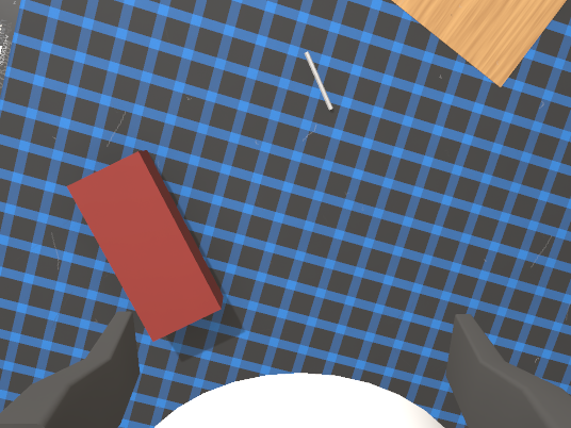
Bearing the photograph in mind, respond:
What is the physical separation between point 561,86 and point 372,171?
0.16 m

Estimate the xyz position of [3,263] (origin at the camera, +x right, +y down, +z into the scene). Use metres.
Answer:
(-0.212, 0.037, 0.399)

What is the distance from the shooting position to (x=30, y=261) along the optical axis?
0.40 metres

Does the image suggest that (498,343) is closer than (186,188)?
No

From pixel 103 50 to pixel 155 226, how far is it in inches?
5.18

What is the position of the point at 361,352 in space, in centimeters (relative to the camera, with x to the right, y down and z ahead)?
(6.1, 11.1, 42.6)

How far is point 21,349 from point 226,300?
0.16 m

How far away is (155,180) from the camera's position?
0.37 m

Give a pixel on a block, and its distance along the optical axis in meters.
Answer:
(147, 244), 0.373 meters

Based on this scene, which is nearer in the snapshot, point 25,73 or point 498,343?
point 25,73

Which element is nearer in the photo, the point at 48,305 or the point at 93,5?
the point at 93,5

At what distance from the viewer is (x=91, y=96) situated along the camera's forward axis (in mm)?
385

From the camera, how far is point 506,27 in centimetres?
39.5

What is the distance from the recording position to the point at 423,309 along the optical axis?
424mm

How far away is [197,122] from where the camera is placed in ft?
1.29

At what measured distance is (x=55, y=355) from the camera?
41.2cm

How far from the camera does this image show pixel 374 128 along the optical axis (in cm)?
40.1

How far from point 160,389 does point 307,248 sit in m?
0.16
